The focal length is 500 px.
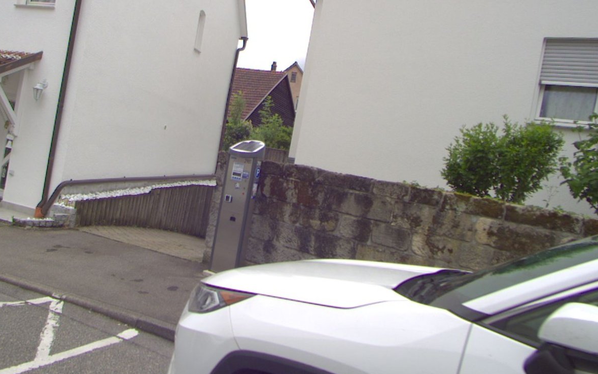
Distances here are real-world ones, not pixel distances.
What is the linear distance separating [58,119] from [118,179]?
2190 mm

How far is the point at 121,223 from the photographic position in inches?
386

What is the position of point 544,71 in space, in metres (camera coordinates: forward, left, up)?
(7.85, -3.51, 1.64)

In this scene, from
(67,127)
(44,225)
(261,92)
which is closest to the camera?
(44,225)

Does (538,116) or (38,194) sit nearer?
(538,116)

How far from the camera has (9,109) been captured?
28.7 ft

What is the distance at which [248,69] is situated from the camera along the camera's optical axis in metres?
32.9

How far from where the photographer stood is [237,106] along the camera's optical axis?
2614cm

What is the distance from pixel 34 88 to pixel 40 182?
67.4 inches

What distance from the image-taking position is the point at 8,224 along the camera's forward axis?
7.65 metres

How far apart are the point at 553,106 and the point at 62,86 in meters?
8.10

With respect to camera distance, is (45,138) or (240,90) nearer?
(45,138)

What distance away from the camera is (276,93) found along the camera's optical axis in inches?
1236

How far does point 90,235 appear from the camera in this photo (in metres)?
8.00

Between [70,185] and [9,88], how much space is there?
8.24ft

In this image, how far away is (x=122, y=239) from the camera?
8.26 meters

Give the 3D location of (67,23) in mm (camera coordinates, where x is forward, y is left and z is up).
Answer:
(8814, 4379, 2977)

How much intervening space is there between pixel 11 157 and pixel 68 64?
85.6 inches

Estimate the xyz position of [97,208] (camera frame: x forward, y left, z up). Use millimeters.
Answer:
(8913, 3761, -389)

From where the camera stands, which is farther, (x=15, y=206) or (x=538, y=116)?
(x=15, y=206)

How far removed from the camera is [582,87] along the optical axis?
7623mm

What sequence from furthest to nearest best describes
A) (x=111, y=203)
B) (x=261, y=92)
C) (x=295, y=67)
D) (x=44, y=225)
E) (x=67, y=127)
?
(x=295, y=67)
(x=261, y=92)
(x=111, y=203)
(x=67, y=127)
(x=44, y=225)

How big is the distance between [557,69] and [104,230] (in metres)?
7.70
